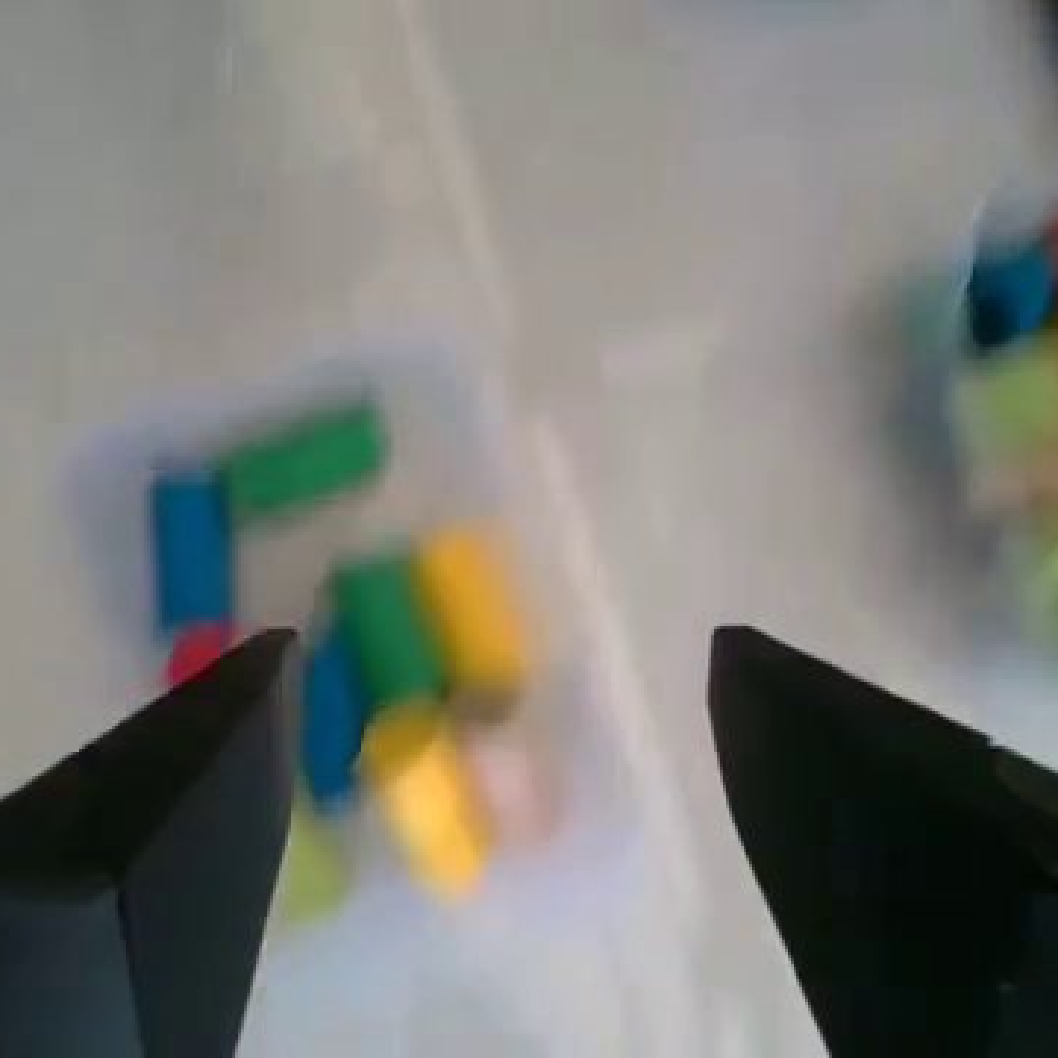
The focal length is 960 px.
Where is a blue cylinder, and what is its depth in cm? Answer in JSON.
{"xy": [333, 700], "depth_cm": 34.1}
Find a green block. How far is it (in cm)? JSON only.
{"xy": [321, 456], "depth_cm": 35.6}
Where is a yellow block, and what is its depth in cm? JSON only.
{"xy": [456, 562], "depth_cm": 35.2}
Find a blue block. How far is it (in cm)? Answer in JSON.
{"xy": [189, 527], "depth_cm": 34.9}
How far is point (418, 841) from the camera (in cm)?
33.0
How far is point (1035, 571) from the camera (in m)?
0.334
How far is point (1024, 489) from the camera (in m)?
0.352
